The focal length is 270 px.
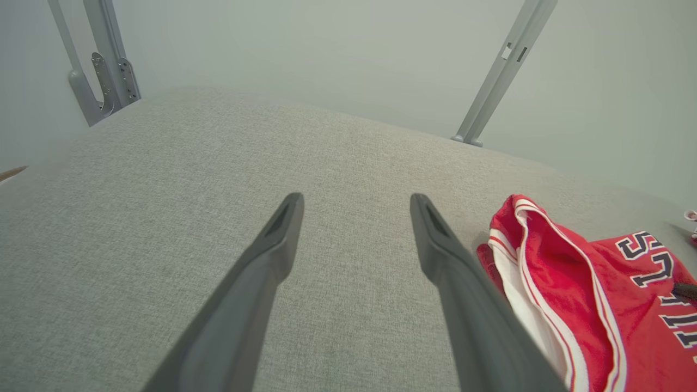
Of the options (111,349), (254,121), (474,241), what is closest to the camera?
(111,349)

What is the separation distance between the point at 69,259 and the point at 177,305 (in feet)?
0.29

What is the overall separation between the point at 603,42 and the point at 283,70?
755 mm

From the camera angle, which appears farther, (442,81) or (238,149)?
(442,81)

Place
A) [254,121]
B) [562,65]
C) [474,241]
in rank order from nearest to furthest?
[474,241], [254,121], [562,65]

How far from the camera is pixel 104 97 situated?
0.64 m

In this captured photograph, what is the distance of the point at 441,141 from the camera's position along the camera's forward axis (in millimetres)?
443

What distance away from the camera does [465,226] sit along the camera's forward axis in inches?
11.12

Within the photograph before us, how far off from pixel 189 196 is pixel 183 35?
1.879 feet

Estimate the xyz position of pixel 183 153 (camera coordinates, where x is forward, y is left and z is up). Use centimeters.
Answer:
(28.0, 17.4, 3.6)

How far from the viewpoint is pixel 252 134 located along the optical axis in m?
0.33

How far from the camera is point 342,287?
20.5 centimetres

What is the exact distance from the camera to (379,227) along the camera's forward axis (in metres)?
0.26

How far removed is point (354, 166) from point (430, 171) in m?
0.10

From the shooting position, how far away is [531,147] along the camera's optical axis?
2.493ft

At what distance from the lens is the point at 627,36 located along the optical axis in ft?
1.86

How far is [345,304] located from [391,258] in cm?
5.9

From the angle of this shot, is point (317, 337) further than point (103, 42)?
No

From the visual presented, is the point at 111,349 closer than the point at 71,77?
Yes

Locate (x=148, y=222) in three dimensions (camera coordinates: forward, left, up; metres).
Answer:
(0.214, 0.163, -0.028)

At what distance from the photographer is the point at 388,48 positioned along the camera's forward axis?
2.024ft

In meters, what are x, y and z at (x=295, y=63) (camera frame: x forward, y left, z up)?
(0.646, 0.127, 0.302)

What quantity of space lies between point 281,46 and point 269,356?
64.2 centimetres
